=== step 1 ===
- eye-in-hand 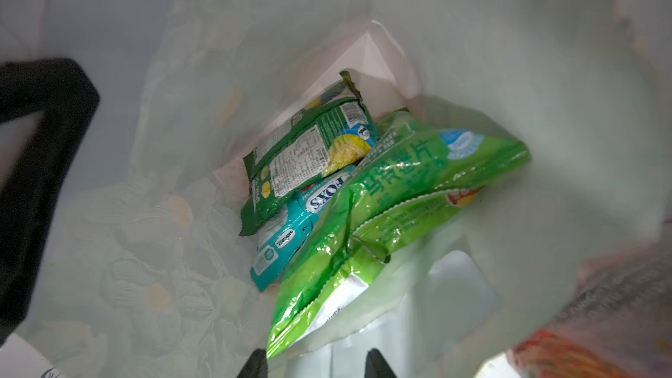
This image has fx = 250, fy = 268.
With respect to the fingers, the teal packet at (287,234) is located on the left.
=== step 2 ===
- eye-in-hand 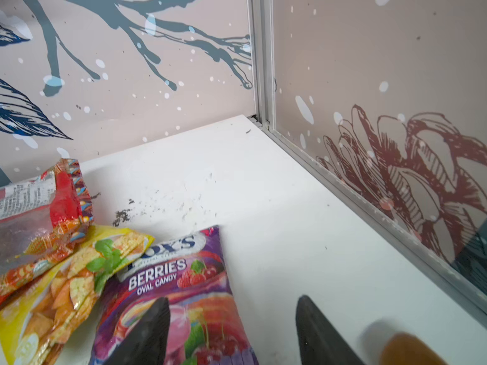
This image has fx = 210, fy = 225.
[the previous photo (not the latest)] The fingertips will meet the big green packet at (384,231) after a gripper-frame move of 0.038 meters right, 0.023 meters up and 0.053 meters forward.
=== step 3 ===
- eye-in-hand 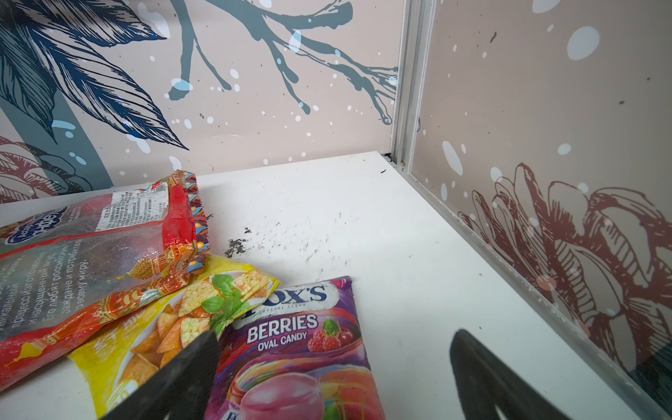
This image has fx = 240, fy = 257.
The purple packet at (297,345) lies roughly 0.088 meters from the fingertips.
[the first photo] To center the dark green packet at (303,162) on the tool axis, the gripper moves 0.007 meters left and 0.030 meters up.
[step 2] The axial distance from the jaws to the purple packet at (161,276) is 0.072 meters.
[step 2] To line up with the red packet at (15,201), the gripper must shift left.
